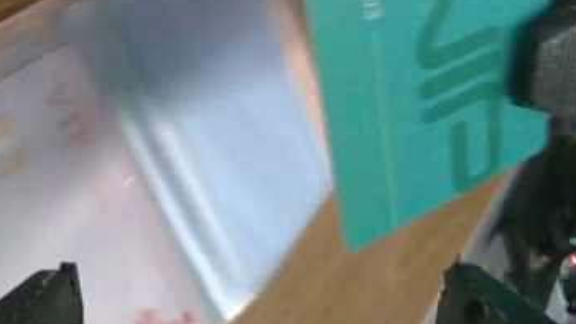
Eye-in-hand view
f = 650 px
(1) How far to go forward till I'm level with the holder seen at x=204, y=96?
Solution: 9.7 cm
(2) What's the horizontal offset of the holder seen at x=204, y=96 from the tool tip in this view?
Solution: left 1.4 cm
